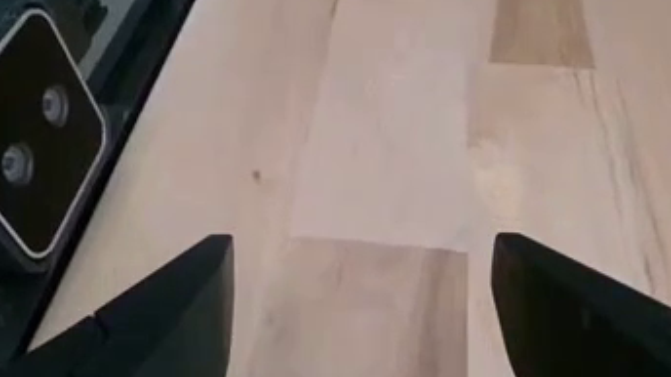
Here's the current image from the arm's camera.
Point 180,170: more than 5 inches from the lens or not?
yep
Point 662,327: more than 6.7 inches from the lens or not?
nope
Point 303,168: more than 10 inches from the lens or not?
nope
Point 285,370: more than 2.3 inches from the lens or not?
yep
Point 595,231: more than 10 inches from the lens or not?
nope
